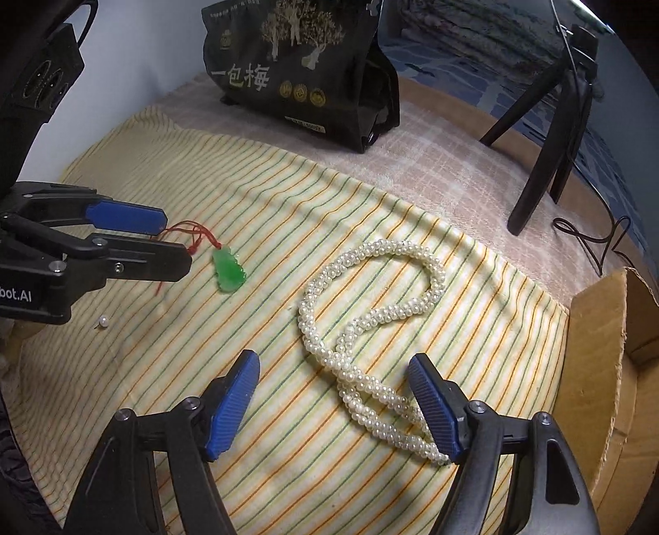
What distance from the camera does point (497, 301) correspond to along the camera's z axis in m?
0.131

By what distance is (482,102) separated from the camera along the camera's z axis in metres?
0.300

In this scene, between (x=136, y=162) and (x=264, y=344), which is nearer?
(x=264, y=344)

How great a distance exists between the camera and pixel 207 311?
13.3 centimetres

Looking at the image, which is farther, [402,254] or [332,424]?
[402,254]

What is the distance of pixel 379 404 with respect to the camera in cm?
11.2

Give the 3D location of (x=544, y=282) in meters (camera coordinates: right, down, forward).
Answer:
(0.162, -0.003, 0.142)

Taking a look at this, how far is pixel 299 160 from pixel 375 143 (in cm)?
7.6

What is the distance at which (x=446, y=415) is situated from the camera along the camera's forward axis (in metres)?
0.071

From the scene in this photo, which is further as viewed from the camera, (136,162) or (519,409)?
(136,162)

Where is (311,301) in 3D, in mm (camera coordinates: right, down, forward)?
(-10, 8, 131)

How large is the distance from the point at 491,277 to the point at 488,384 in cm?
6.5

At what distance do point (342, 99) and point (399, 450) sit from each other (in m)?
0.226

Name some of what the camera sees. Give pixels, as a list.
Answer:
- cardboard box (597,370)
- pearl necklace (370,313)

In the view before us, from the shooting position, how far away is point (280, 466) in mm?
100

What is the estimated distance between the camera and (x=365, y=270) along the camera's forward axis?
0.142 m

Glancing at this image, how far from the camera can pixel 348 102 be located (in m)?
0.150

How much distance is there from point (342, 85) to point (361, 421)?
8.34 inches
